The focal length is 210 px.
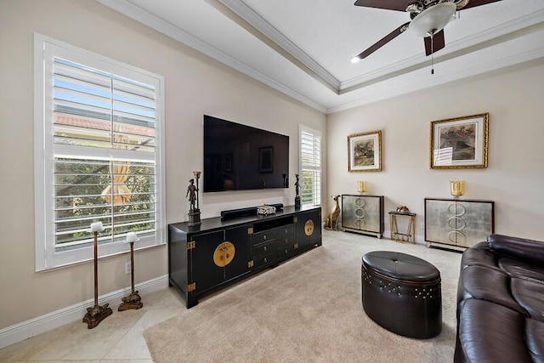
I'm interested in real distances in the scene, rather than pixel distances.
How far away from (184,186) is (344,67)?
3.42 meters

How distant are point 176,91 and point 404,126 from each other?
13.8ft

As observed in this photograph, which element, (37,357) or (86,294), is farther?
(86,294)

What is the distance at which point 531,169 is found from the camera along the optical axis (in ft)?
10.2

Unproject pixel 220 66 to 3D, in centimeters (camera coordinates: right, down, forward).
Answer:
(-75, -167, 302)

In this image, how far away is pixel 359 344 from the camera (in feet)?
5.12

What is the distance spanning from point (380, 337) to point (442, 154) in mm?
3572

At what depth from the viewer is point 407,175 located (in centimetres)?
420

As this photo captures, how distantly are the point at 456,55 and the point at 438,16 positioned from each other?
2.16 metres

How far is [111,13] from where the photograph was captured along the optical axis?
208cm

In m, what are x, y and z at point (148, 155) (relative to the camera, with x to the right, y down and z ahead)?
(-1.37, -0.28, 2.30)

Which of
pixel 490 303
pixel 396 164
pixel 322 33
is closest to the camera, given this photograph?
pixel 490 303

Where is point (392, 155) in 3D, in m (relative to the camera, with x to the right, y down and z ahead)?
(2.54, -0.54, 4.39)

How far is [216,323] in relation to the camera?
181 centimetres

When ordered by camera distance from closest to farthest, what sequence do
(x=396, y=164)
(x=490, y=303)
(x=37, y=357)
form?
(x=490, y=303), (x=37, y=357), (x=396, y=164)

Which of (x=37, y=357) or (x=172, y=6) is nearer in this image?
(x=37, y=357)

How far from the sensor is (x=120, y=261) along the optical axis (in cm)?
213

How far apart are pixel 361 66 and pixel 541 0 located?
1982 millimetres

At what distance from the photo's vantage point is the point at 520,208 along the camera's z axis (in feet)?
10.4

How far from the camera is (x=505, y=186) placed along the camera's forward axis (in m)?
3.29

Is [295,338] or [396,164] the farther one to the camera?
[396,164]

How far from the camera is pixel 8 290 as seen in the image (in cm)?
161

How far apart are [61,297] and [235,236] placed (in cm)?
158
